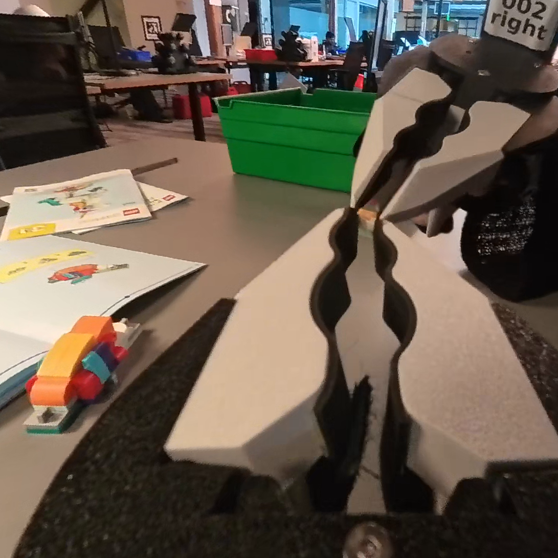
**Please give distance of the spot at pixel x=443, y=195 from the spot at pixel x=127, y=74. Answer in inches.**
140.2

**Please give distance of the spot at pixel x=68, y=86 from the spot at pixel x=252, y=113. Answer in inches.**
74.9

**Please give distance of the spot at pixel x=208, y=320 from the spot at pixel x=312, y=280. Answer in inches.**
1.0

